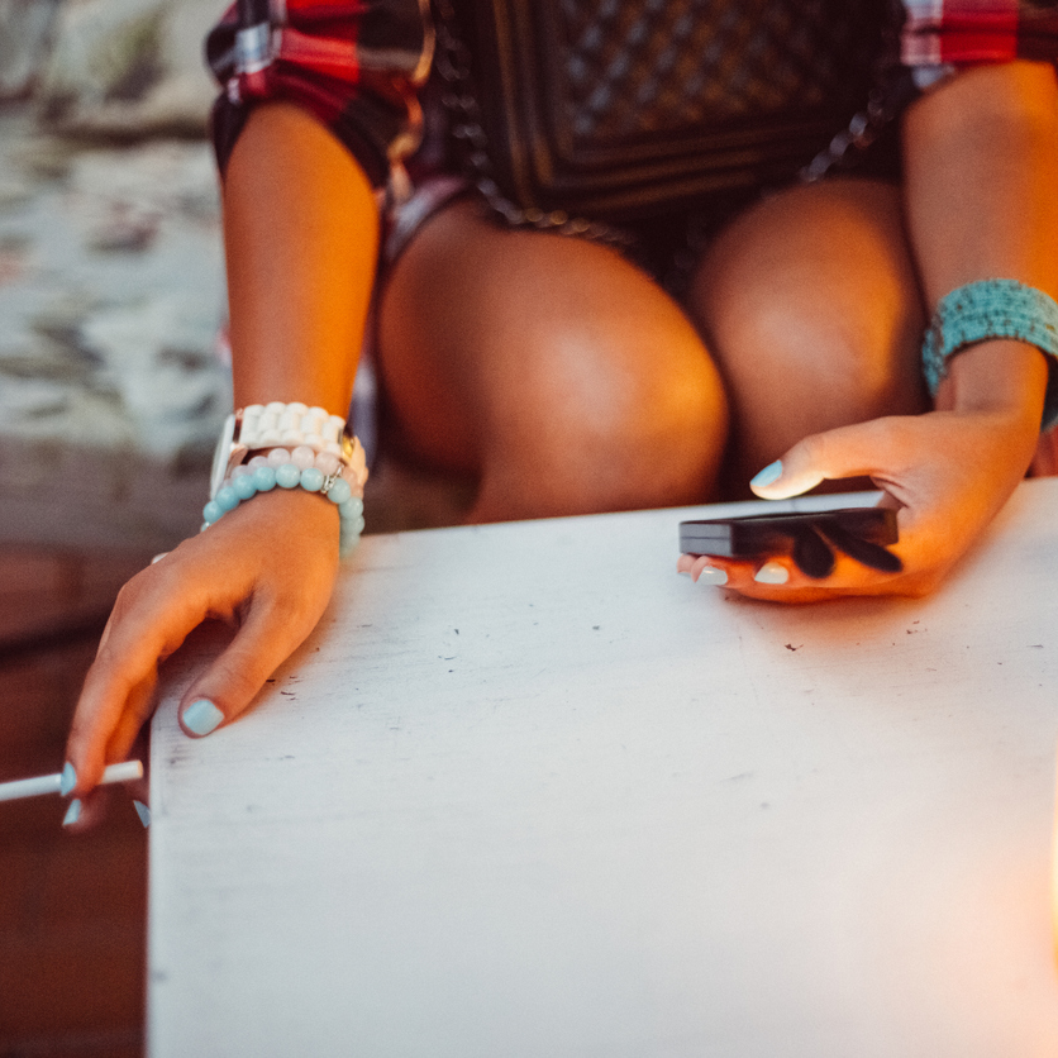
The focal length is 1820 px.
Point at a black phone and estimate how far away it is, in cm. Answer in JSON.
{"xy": [800, 538], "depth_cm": 71.3}
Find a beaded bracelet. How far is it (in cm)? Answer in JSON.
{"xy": [296, 477], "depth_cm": 76.7}
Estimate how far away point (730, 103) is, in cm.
97.0
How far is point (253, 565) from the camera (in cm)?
72.4
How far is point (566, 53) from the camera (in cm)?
94.0
